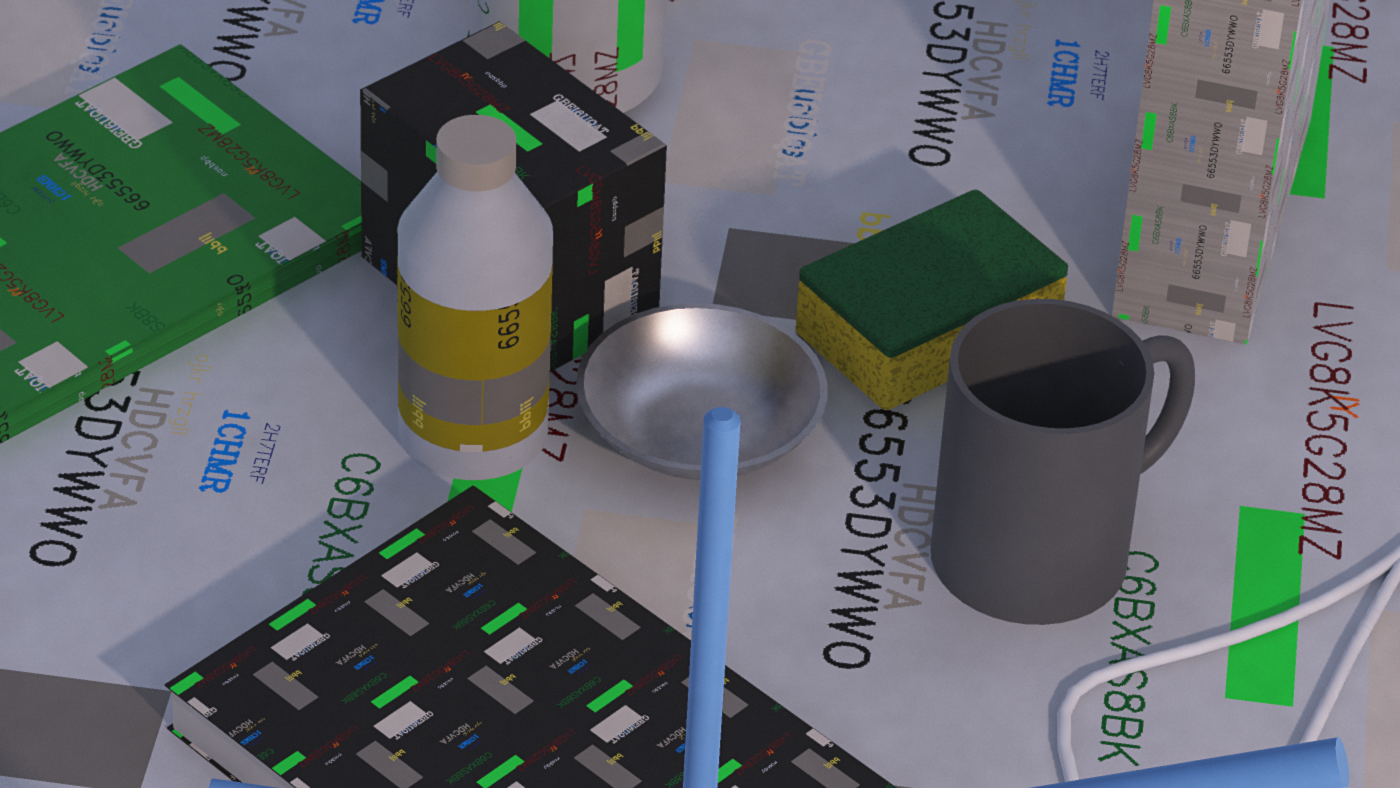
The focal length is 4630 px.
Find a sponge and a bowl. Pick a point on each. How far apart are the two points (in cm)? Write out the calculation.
Sponge: at (919, 293), depth ≈ 186.2 cm
Bowl: at (695, 373), depth ≈ 186.5 cm
Offset in the image plane ≈ 9.6 cm
Depth offset = 186.5 − 186.2 = 0.3 cm
Distance = √(offset in the image plane² + depth offset²) = √(9.6² + 0.3²) = 9.6 cm
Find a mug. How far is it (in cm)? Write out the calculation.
Pixel: (1044, 487)
Edge pixels: (983, 613), (1096, 309)
Apparent size = √((1096 − 983)² + (613 − 309)²) = 324 px
True size ≈ 12.4 cm
Distance from the camera = focal length × true size / apparent size = 4630 × 12.4 / 324 = 177.2 cm
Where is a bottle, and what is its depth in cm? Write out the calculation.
Pixel: (474, 309)
Edge pixels: (398, 297), (551, 297)
Apparent size = 551 − 398 = 153 px
True size ≈ 5.9 cm
Distance from the camera = focal length × true size / apparent size = 4630 × 5.9 / 153 = 178.5 cm
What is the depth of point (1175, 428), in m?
1.803
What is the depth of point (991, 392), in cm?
178.5
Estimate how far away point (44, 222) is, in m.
1.904
